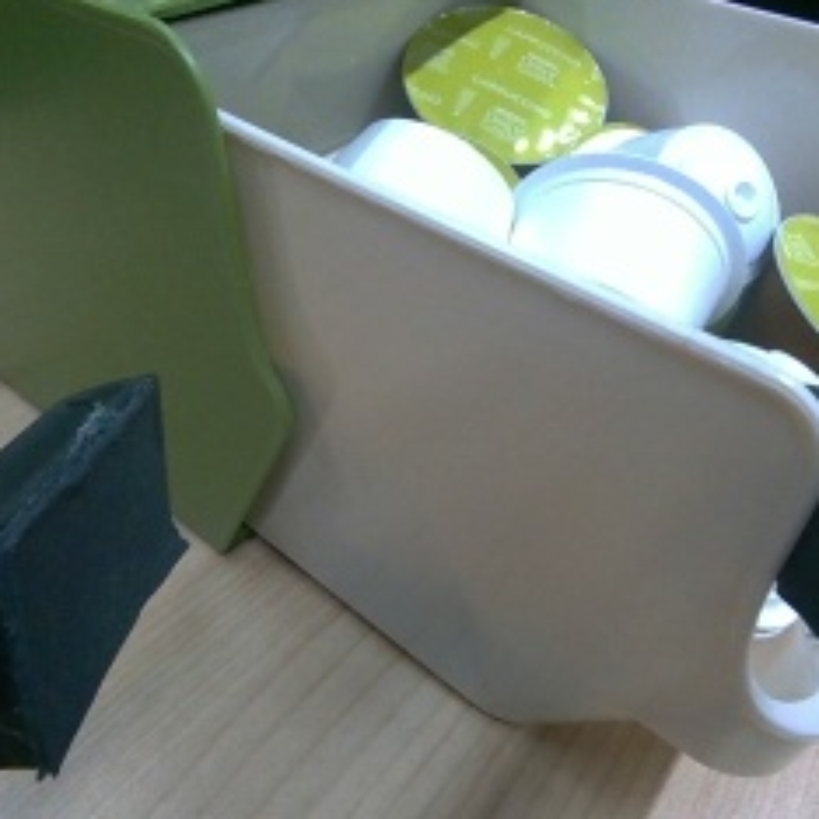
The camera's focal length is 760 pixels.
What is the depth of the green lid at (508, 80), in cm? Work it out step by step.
Actual size ~ 5.2 cm
Opposite edges: (417, 35), (595, 124)
Size in pixels = sqrt((595 - 417)**2 + (124 - 35)**2) = 199 px
Distance = focal length * actual size / size in pixels = 760 * 5.2 / 199 = 19.9 cm
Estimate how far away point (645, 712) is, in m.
0.126
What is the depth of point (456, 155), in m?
0.152
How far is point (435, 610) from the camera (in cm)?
15.5
